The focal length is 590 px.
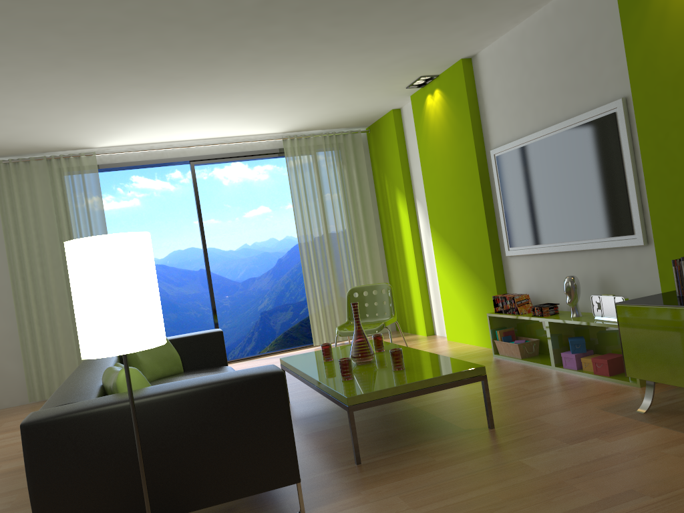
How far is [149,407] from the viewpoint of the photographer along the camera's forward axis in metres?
2.31

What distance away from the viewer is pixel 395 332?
752 centimetres

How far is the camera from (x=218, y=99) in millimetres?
5400

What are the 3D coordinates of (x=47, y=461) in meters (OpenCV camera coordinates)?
(-1.09, 0.76, 2.19)

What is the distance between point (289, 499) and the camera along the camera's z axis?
8.81ft

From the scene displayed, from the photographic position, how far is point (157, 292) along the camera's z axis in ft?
6.85

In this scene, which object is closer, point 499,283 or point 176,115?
point 499,283

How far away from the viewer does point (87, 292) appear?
6.33ft

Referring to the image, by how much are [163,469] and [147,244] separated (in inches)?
35.9

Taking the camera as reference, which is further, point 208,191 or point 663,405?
point 208,191

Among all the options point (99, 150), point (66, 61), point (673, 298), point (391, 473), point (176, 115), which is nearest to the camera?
point (391, 473)

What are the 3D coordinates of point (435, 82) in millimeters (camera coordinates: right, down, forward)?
(912, -1691, 5758)

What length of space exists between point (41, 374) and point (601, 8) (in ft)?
20.0

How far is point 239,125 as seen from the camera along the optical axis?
6.46m

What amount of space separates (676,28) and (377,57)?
90.3 inches

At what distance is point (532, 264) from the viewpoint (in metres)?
4.89

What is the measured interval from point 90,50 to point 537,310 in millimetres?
3651

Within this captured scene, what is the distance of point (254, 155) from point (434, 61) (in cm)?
278

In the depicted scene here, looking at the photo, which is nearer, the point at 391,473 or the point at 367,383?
the point at 391,473

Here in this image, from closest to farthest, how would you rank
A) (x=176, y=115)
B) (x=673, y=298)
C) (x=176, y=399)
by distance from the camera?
(x=176, y=399) → (x=673, y=298) → (x=176, y=115)

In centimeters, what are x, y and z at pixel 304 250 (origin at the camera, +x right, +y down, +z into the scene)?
(-46, -8, 718)

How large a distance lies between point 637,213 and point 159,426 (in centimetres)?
308

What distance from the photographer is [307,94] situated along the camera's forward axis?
5.67m
